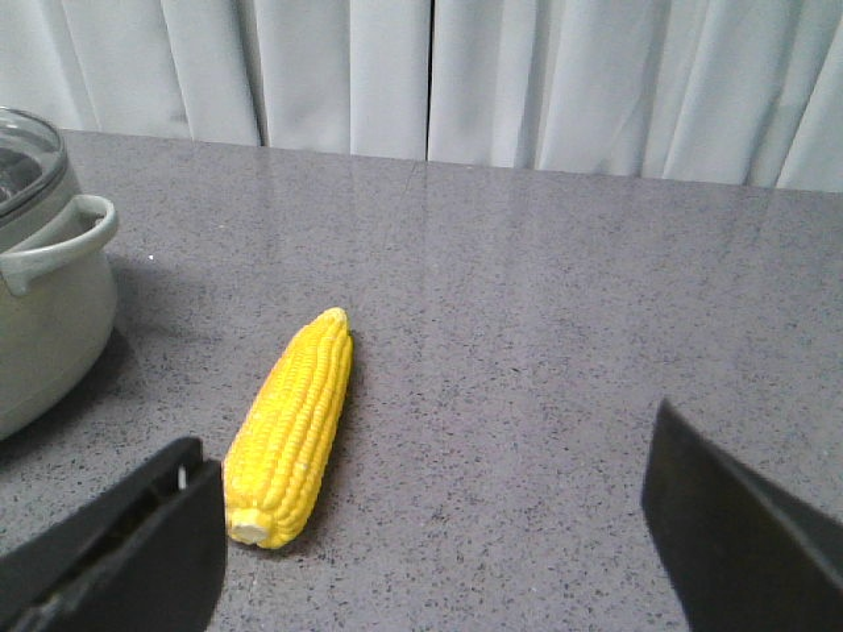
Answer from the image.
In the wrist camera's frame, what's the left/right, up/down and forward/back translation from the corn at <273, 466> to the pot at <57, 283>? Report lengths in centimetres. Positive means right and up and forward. -12.9, 9.0, 4.4
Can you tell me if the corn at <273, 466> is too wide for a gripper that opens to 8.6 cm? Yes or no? no
